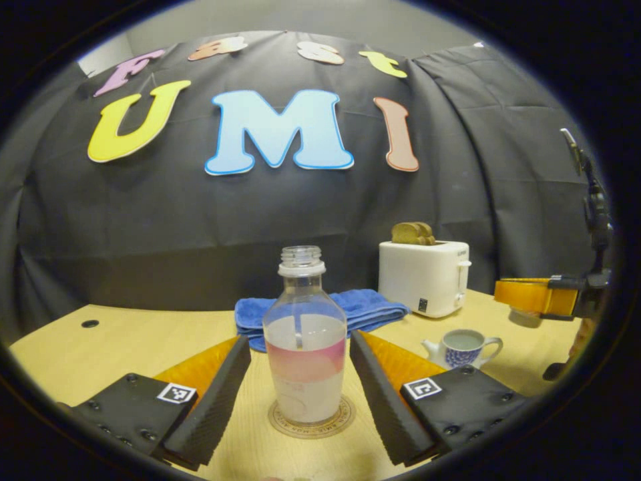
In camera coordinates, the spot at pixel (145, 121) has a depth of 14 inches.
From where the picture was taken, the spot at pixel (252, 209) is about 19 inches away.
Measured from the camera, the spot at pixel (181, 214) is 17 inches away.
The spot at pixel (153, 197) sits 16 inches from the camera.
As for the spot at pixel (422, 315) and the spot at pixel (243, 296), the farther away is the spot at pixel (243, 296).
The photo places the spot at pixel (200, 204) at a depth of 17 inches.
The straight-line distance between the spot at pixel (145, 121) and the spot at pixel (153, 197) is 12 inches.
